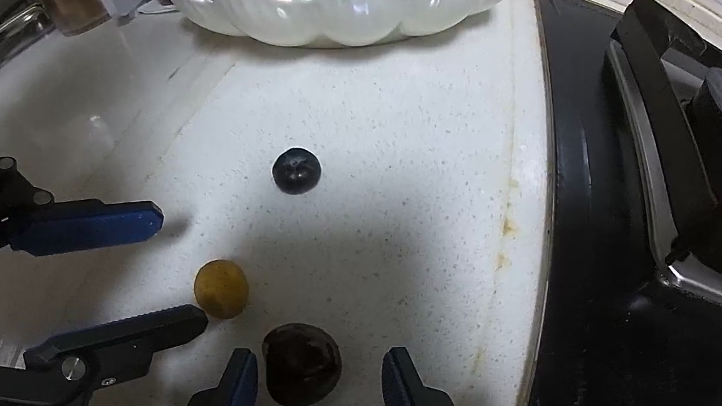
If the small yellow fruit located at [220, 288] were pushed to the right in the image, would it end up nearer the photo's centre?
[a] no [b] yes
Answer: b
Suppose a half-photo thumbnail must exclude the small yellow fruit located at [220, 288]. Which half, right or left, should it show?
[a] left [b] right
Answer: b
